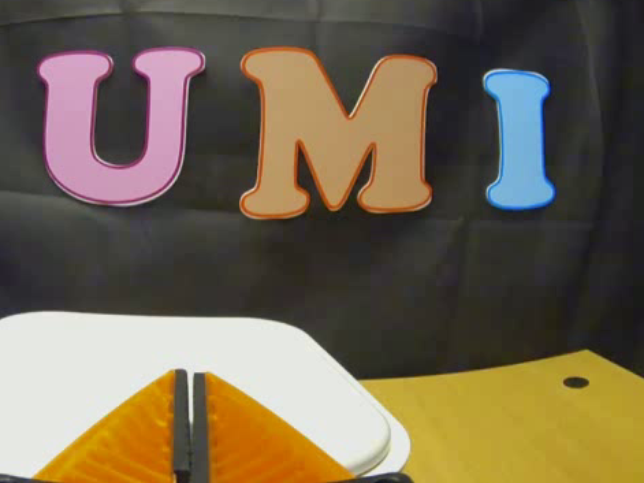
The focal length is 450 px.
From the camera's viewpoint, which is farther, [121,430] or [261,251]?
[261,251]

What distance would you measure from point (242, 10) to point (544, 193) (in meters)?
0.661

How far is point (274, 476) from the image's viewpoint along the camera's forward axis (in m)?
0.093

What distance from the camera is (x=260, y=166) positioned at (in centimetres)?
65.8

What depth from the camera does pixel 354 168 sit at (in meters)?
0.691

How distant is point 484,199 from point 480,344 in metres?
0.314

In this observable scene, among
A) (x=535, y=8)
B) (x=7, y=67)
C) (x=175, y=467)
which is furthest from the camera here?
(x=535, y=8)

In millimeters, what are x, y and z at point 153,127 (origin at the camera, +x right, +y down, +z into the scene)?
(-262, -202, 620)

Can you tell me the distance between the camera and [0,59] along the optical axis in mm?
552

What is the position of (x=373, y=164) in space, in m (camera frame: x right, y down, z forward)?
(0.088, -0.138, 0.698)

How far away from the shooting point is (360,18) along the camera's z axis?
25.64 inches

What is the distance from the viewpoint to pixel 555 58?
0.686 m

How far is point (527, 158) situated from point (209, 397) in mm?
756

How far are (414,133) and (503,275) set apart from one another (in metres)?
0.342

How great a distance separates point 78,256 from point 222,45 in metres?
0.472

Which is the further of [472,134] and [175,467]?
[472,134]

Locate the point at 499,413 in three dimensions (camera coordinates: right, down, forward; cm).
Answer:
(30.0, 31.4, 60.1)

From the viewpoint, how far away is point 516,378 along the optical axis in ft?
2.365

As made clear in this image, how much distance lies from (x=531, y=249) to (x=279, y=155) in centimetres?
51.0

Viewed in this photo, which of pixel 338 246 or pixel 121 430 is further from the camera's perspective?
pixel 338 246

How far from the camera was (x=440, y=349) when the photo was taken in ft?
2.626

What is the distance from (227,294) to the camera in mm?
699

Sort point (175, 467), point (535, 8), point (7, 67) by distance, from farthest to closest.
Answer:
point (535, 8) → point (7, 67) → point (175, 467)
